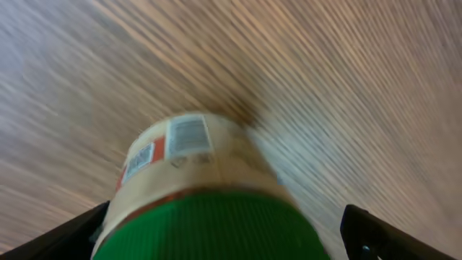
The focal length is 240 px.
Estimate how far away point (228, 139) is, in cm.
9.2
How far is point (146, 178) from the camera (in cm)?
7.1
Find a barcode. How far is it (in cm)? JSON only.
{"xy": [186, 136], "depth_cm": 8.9}
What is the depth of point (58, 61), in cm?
9.2
